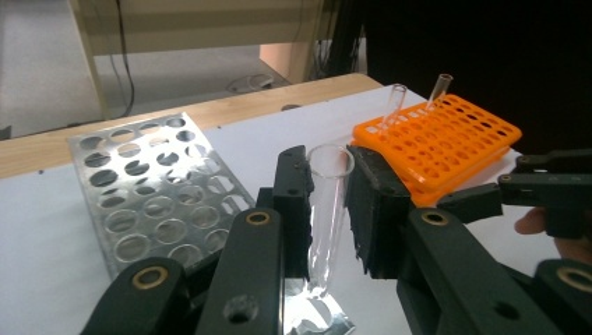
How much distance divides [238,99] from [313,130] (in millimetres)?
158

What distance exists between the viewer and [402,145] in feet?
1.18

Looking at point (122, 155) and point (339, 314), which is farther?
point (122, 155)

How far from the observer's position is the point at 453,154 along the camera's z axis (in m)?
0.36

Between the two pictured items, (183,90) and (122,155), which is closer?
(122,155)

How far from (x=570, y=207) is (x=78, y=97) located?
2.00 m

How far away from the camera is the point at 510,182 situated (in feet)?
0.63

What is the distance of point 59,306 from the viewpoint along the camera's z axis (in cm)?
21.9

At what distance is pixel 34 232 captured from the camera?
260mm

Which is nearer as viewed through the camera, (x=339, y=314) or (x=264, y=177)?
(x=339, y=314)

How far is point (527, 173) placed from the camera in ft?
0.66

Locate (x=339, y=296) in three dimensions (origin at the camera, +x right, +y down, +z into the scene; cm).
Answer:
(3.8, 11.0, 25.8)

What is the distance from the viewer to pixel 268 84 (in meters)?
2.03

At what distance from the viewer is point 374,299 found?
260mm

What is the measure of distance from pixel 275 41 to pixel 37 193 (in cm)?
153.9

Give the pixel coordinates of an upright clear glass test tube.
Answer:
(326, 210)

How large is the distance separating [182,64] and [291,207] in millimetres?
2261

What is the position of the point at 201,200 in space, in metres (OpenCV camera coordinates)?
(-0.068, 0.024, 0.219)
